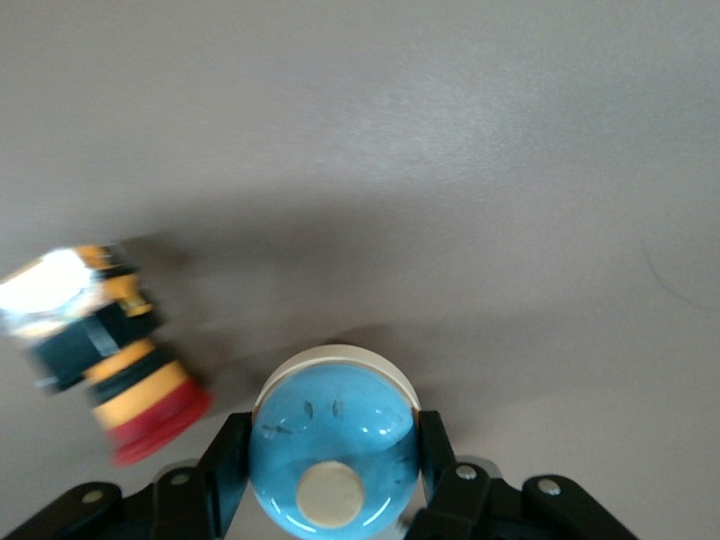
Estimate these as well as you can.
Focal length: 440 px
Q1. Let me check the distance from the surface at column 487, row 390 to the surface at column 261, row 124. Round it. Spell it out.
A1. fourteen centimetres

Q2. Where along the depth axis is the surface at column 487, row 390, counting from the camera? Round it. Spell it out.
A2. nineteen centimetres

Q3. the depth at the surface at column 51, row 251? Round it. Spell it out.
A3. seventeen centimetres

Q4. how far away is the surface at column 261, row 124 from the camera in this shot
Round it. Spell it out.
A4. sixteen centimetres

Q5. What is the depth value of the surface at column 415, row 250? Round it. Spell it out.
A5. seventeen centimetres

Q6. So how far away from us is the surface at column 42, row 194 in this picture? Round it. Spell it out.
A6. seventeen centimetres

